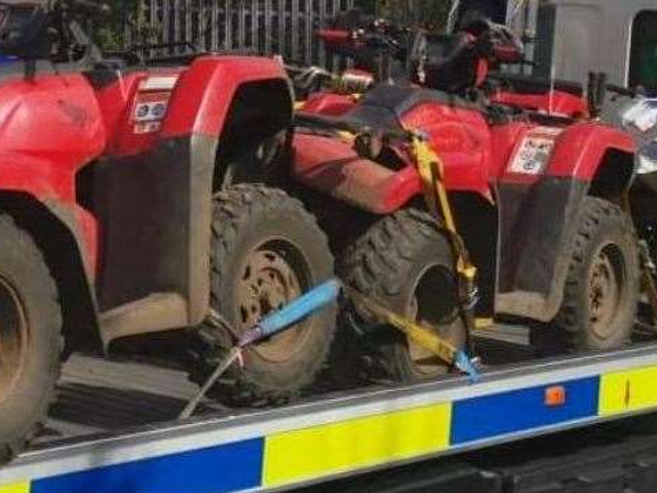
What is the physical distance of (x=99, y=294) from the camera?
491 cm

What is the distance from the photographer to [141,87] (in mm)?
5135

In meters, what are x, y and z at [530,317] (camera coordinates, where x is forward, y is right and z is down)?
(6.52, 0.69, 0.24)

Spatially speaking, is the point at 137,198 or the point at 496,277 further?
the point at 496,277

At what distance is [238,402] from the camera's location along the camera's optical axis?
17.1 feet

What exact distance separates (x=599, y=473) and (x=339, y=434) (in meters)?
1.78

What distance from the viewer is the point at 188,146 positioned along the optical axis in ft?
16.0

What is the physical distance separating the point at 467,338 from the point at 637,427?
56.4 inches

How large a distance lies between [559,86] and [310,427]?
11.8ft

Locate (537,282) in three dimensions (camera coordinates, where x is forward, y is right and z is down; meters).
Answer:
(6.51, 0.72, 0.12)

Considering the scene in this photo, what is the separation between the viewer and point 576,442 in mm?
6958

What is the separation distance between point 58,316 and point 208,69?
2.93 ft

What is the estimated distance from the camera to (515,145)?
6.78 metres

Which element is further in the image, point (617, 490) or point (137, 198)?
point (617, 490)

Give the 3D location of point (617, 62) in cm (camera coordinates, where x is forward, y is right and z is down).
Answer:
(985, 150, -96)

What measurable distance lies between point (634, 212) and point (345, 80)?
5.72 feet

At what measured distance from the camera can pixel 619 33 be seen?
9.82m

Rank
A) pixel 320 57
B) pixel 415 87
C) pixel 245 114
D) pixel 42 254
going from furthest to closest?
1. pixel 320 57
2. pixel 415 87
3. pixel 245 114
4. pixel 42 254

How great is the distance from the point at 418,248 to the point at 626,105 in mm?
3483

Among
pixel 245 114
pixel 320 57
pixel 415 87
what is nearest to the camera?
pixel 245 114

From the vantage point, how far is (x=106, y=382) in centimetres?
580

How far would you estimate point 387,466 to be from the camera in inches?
218
